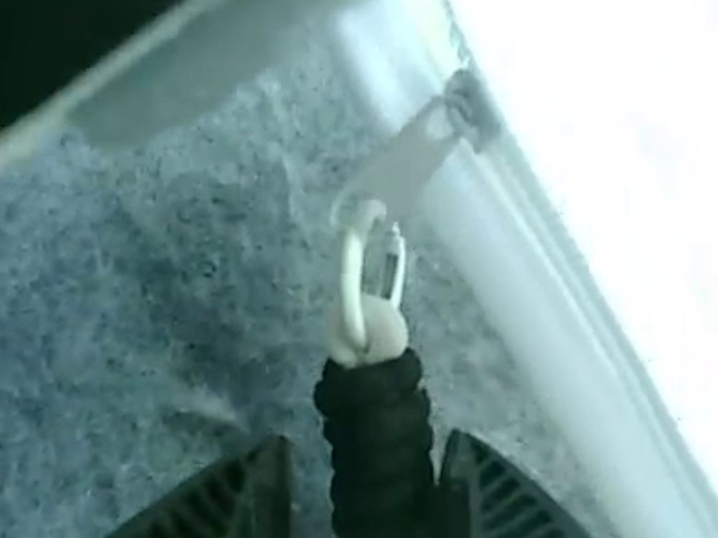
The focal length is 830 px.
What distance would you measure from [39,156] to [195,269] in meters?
0.04

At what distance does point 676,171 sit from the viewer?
172 mm

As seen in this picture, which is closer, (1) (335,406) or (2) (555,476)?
(1) (335,406)

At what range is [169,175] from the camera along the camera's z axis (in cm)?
15.5

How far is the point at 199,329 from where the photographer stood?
0.15 meters

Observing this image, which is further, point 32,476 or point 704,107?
point 704,107

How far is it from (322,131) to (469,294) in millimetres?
43

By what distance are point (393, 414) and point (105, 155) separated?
0.08 meters

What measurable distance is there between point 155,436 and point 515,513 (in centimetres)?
6.8

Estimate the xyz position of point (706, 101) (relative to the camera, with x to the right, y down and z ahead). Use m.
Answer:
(0.073, -0.035, 0.178)

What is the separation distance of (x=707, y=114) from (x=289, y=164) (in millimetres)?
90

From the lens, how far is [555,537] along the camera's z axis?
0.321 feet

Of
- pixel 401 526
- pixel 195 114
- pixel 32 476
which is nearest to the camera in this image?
pixel 401 526

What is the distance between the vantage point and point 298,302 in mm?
153

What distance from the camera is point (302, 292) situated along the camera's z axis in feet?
0.50

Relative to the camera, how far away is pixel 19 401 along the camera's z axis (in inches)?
5.53

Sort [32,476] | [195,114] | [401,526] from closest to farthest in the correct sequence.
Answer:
[401,526], [32,476], [195,114]

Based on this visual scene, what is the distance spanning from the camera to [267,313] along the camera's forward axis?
0.15 meters

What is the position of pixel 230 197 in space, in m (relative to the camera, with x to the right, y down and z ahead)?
(-0.024, -0.013, 0.156)

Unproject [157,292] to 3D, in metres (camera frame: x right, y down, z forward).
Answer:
(-0.037, 0.004, 0.149)

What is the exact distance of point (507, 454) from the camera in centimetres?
15.2

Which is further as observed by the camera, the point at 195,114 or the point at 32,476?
the point at 195,114
